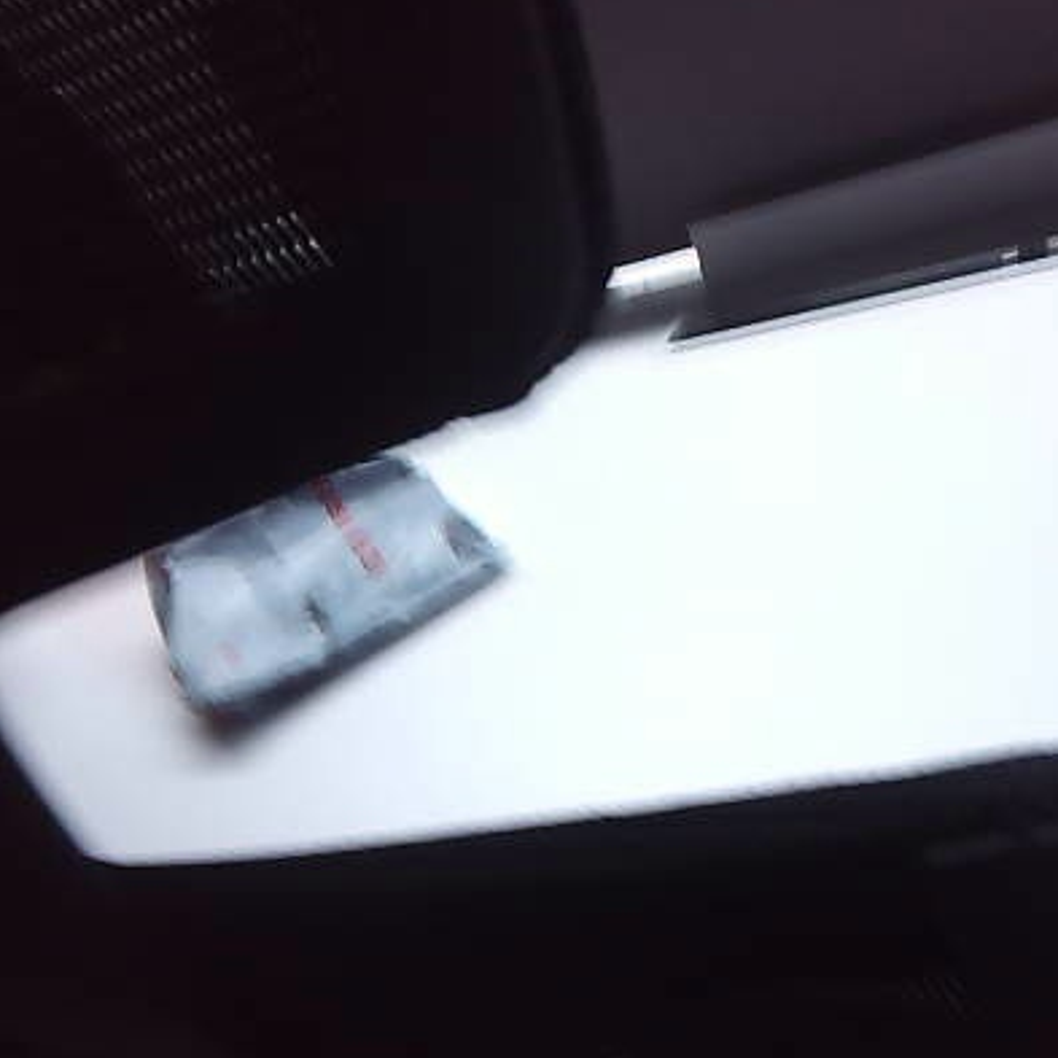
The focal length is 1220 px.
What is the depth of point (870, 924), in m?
0.181
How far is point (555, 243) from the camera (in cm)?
17.6
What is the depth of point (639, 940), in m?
0.196
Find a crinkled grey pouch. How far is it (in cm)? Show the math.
Location: (337, 566)
Opposite edges: (168, 646), (460, 516)
Apparent span = sqrt((460 - 168)^2 + (646 - 516)^2) = 320 px
Physical span: about 21.8 cm
Depth = focal length * physical span / apparent span = 1220 * 21.8 / 320 = 83.1 cm
